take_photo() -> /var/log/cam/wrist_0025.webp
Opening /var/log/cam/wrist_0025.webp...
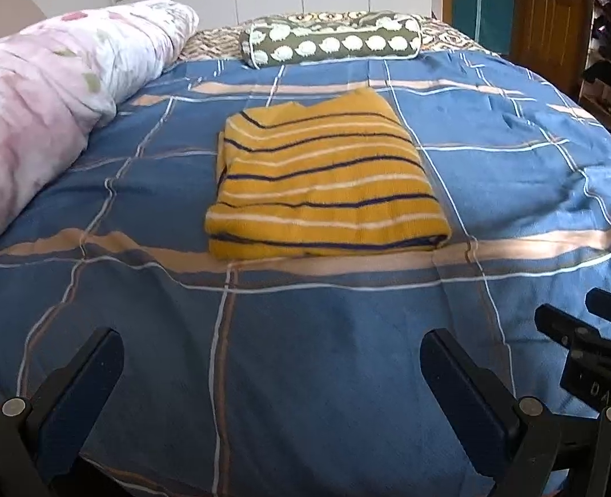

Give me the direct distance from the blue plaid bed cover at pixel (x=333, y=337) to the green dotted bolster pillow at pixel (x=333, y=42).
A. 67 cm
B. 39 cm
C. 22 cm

A.

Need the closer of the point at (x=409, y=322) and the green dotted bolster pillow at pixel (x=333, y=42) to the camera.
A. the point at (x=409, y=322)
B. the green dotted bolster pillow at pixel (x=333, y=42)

A.

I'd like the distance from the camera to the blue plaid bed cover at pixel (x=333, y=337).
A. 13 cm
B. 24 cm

B.

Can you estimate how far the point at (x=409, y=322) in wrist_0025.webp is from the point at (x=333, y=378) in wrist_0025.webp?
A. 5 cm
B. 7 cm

B.

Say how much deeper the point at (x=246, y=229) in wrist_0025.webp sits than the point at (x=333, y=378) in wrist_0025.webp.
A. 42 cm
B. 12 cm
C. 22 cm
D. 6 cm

D.

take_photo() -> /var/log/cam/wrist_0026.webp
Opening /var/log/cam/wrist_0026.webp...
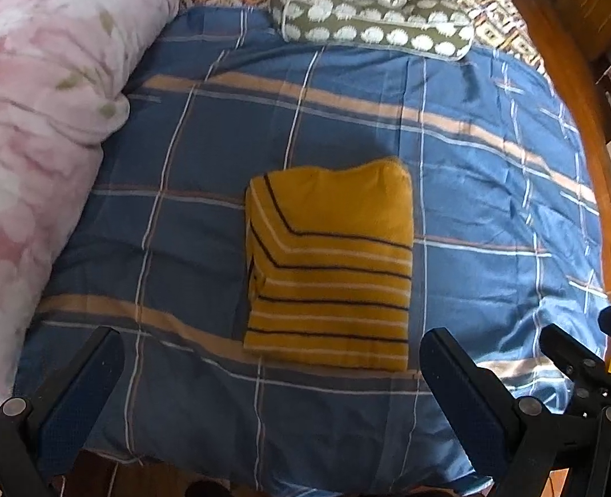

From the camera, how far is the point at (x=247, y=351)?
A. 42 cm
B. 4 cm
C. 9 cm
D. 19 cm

A.

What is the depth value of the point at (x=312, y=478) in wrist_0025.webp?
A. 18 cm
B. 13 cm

A.

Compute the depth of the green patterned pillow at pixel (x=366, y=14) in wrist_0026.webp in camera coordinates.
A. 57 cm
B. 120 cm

A.

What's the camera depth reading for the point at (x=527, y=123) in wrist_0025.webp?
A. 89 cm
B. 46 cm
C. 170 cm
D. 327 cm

B.

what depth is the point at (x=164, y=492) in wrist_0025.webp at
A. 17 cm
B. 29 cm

A.

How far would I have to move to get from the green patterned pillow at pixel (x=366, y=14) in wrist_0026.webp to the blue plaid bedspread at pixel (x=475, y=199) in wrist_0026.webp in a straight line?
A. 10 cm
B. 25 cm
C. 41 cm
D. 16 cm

C.

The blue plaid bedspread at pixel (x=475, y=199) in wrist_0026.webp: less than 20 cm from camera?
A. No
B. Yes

A.

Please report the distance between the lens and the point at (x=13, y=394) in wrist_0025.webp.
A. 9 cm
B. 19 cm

B.

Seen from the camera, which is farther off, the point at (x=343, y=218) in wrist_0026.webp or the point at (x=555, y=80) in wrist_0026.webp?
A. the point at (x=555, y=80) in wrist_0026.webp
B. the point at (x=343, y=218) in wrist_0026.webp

A.

